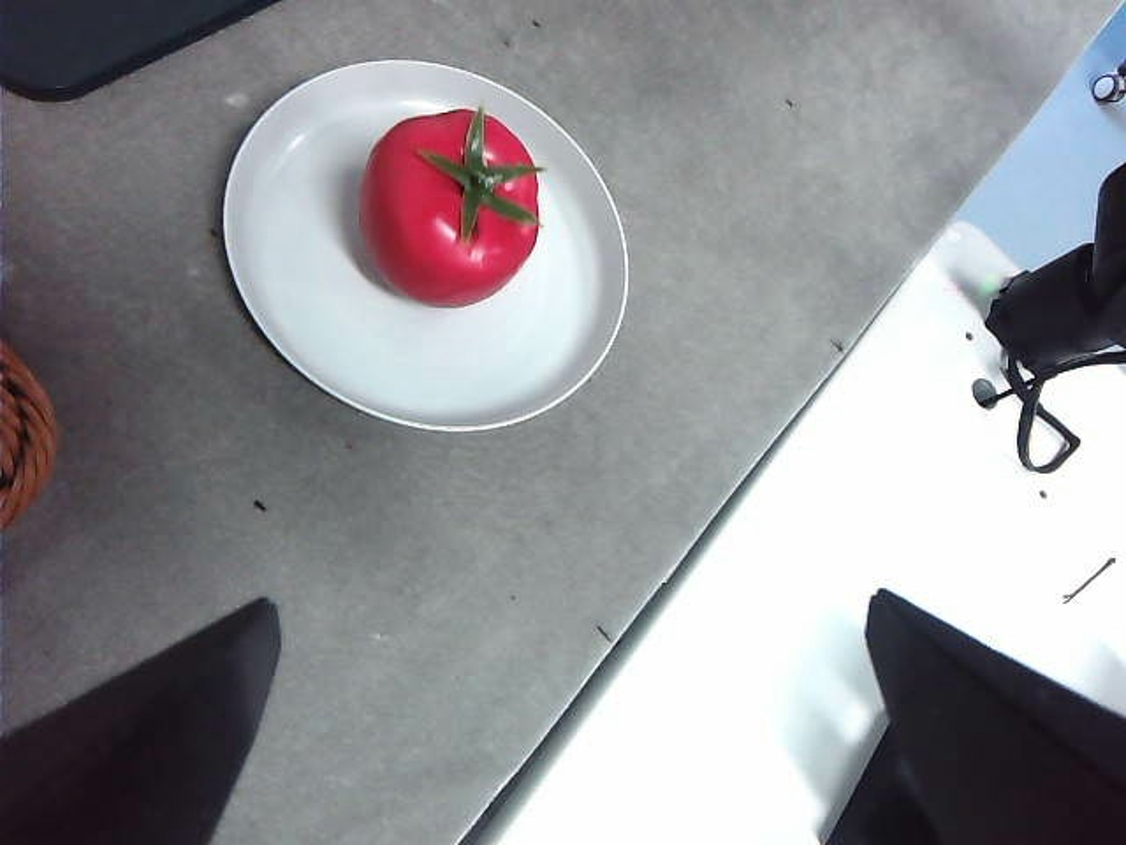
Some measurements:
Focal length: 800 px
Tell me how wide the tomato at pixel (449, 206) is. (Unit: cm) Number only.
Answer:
7.3
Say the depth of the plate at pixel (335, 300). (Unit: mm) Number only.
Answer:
358
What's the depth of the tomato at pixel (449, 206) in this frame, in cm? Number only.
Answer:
32.1
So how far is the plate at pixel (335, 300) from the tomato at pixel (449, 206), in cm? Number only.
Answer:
7.5
